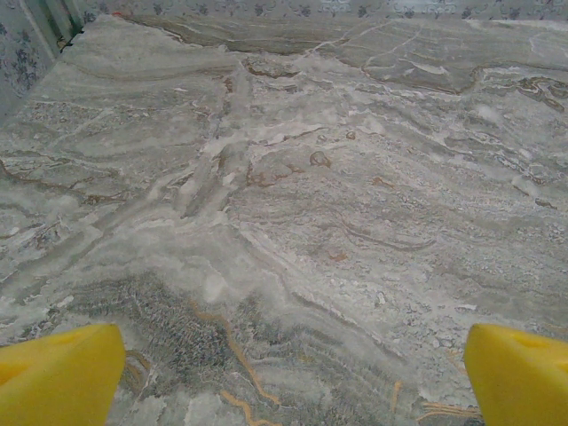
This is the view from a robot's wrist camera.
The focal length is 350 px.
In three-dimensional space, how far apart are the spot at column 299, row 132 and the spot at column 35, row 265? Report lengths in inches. 7.1
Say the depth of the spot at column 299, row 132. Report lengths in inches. 9.8
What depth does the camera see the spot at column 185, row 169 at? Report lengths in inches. 9.0
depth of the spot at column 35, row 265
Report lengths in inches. 7.2
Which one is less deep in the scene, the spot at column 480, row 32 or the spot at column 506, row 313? spot at column 506, row 313
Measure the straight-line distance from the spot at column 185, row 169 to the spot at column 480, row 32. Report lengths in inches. 12.9
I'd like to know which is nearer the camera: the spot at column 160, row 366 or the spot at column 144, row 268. spot at column 160, row 366
